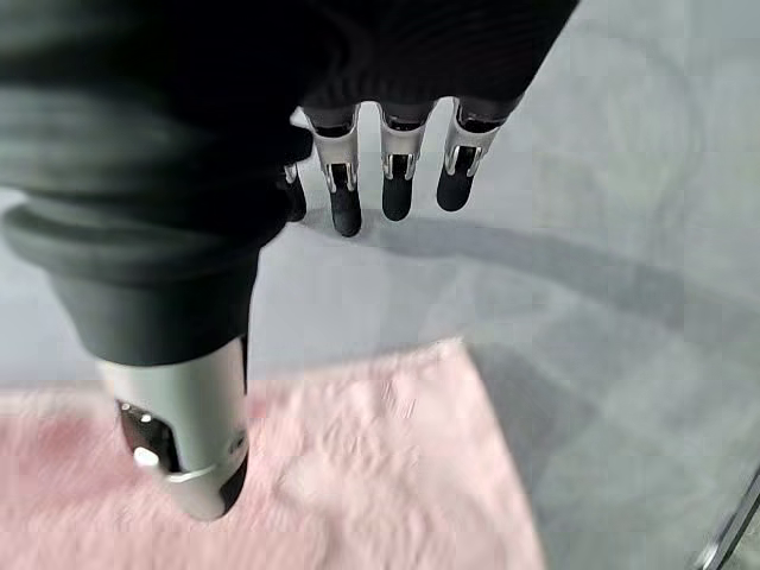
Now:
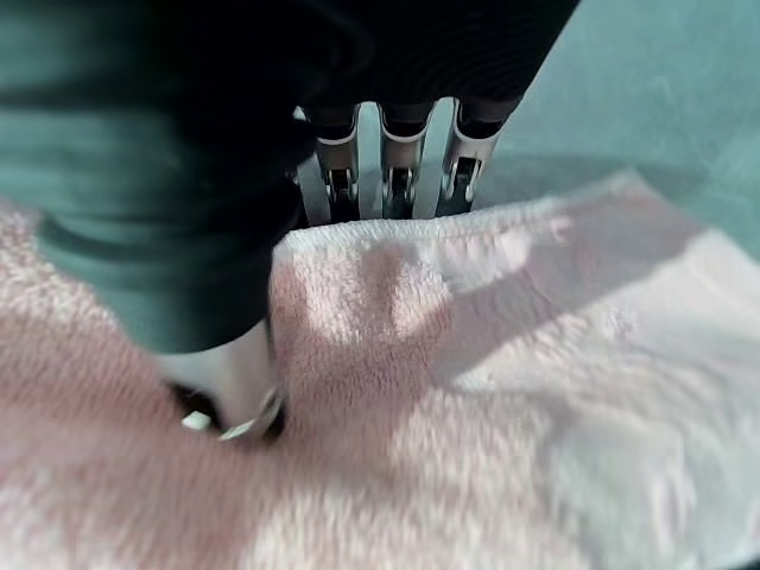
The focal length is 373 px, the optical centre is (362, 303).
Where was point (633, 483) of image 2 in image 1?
out of view
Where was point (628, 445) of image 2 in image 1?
out of view
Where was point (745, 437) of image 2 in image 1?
out of view
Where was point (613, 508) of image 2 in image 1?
out of view
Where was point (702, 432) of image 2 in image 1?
out of view
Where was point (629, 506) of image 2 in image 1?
out of view
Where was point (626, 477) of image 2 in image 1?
out of view
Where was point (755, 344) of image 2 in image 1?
out of view
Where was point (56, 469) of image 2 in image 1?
out of view
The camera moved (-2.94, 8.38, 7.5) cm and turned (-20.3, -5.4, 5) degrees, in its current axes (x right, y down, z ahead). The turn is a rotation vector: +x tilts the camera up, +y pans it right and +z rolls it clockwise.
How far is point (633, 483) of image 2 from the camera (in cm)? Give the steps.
Same point in image 1: out of view, so can't triangulate
Estimated depth ≈ 12.8 cm
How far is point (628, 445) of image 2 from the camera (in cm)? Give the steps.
Same point in image 1: out of view, so can't triangulate
Estimated depth ≈ 13.3 cm
